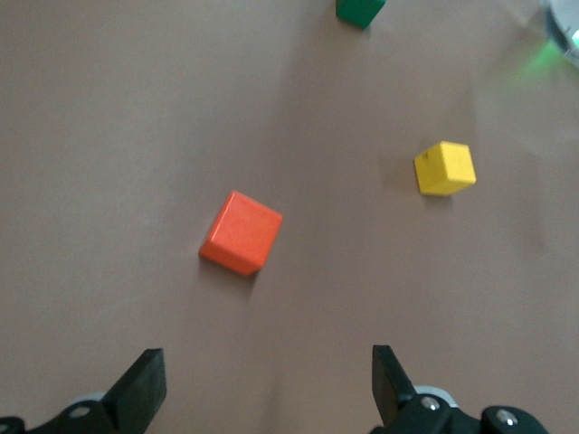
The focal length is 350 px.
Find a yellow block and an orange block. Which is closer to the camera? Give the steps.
Yellow block: pixel (445, 169), depth ≈ 41.8 cm
Orange block: pixel (238, 243), depth ≈ 28.8 cm
Compare the depths: 28.8 < 41.8
Closer: orange block
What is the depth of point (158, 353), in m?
0.14
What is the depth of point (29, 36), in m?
0.31
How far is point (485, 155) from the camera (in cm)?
53.9
